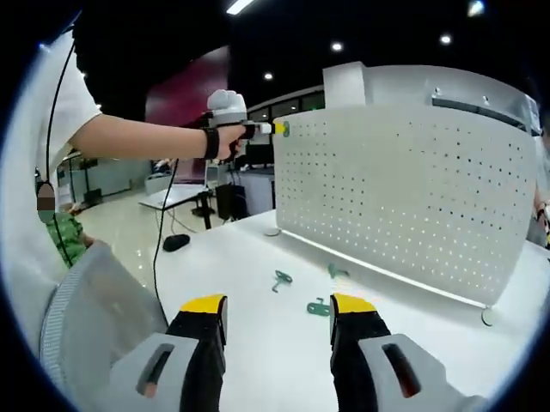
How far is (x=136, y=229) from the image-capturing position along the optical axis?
2526mm

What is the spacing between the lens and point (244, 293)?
1.100 feet

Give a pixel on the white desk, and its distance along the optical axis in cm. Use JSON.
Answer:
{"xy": [232, 257], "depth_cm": 46.5}

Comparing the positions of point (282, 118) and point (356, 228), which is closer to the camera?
point (356, 228)

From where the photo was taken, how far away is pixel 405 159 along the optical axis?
276mm

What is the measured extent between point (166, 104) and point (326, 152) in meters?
0.812

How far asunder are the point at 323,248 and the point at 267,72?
4.005 m

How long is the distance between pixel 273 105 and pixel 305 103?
1067 mm

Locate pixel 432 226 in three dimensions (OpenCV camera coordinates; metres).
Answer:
(0.300, 0.027, 0.257)

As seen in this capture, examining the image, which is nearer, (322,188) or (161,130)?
(161,130)

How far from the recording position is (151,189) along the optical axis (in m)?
3.303

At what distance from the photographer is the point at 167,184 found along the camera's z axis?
3.451m

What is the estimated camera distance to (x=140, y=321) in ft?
0.633

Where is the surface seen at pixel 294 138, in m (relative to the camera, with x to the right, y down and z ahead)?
(0.045, -0.205, 0.476)

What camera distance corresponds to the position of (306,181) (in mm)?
484

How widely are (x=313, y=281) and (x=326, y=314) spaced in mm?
101

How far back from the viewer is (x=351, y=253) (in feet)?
1.398
